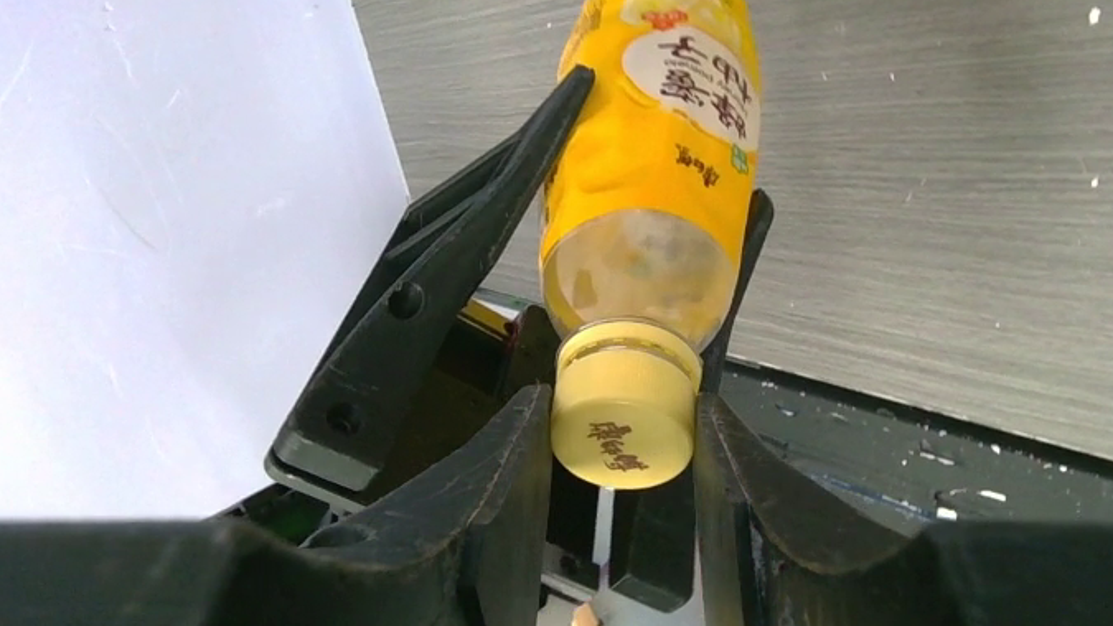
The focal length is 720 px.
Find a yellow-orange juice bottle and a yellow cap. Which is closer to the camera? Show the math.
Yellow-orange juice bottle: at (650, 188), depth ≈ 17.1 cm
Yellow cap: at (625, 364), depth ≈ 13.9 cm
Comparison: 13.9 < 17.1
Answer: yellow cap
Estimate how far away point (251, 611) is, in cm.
4.1
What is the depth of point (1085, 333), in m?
0.31
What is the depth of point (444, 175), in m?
0.64
